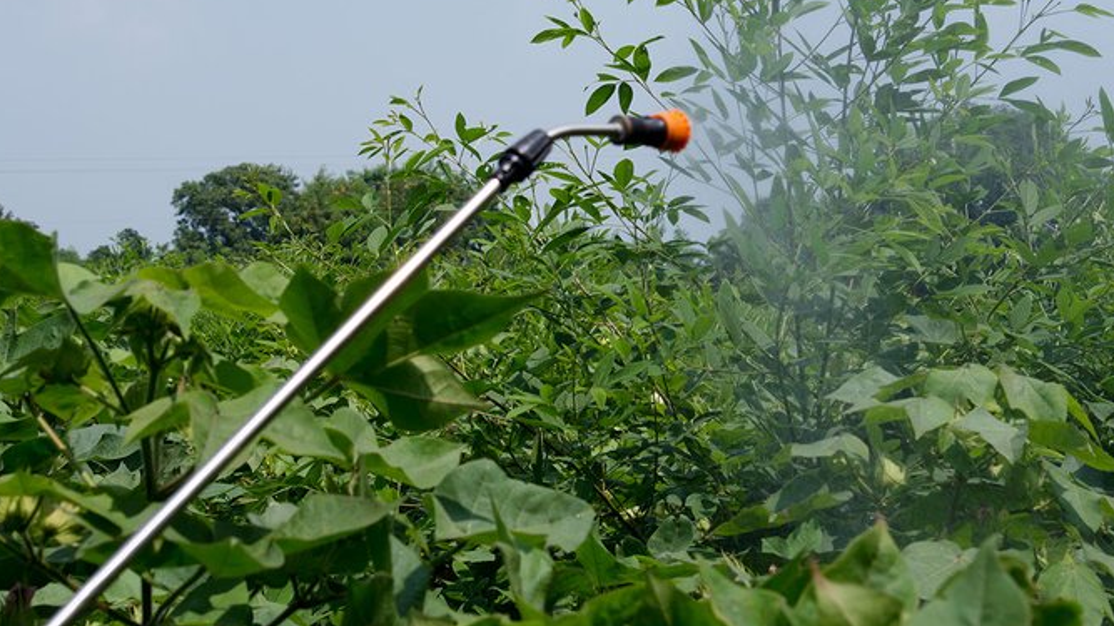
| the black nozzle holder located at (545, 139) span | 14 cm |
| the green leaf located at (506, 509) camera depth | 140 cm |
| the black nozzle holder located at (545, 139)–the green leaf located at (506, 509) distance | 33 cm |
